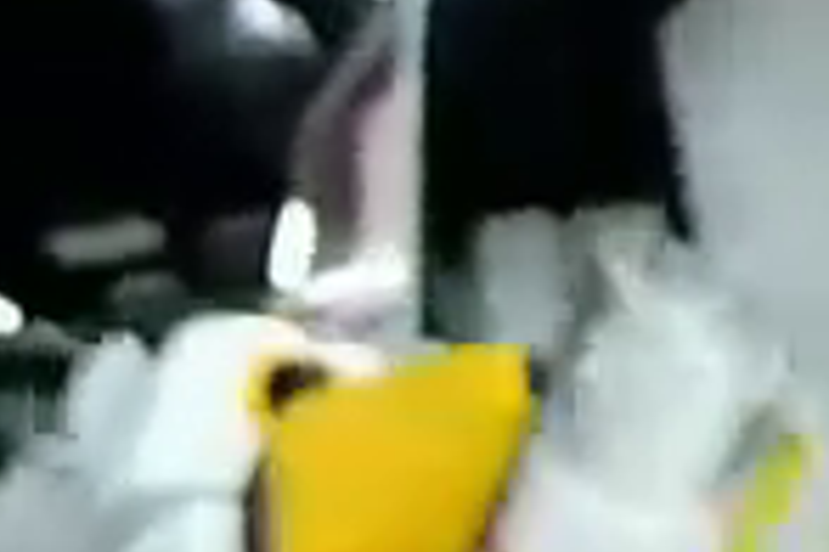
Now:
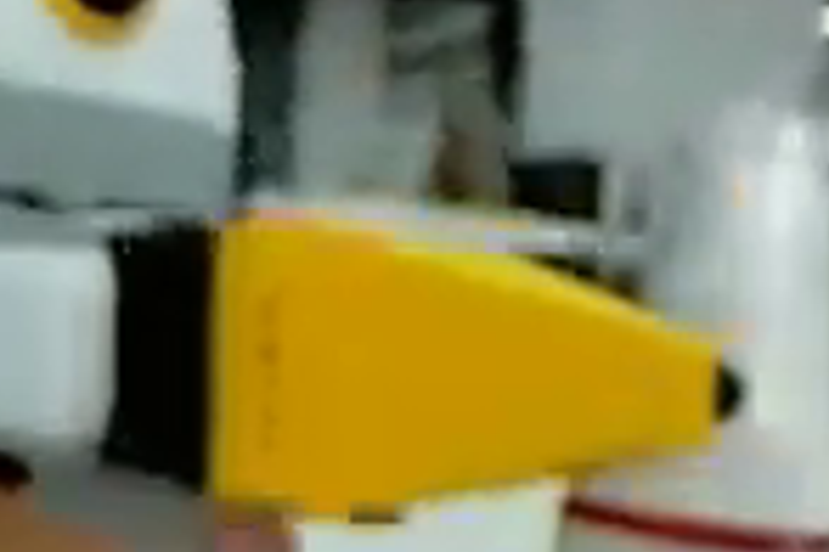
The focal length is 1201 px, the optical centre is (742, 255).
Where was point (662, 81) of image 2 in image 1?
out of view
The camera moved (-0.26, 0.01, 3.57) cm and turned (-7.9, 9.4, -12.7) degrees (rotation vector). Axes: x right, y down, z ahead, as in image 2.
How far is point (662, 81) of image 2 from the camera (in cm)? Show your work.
Same point in image 1: out of view, so can't triangulate
Depth ≈ 440.4 cm
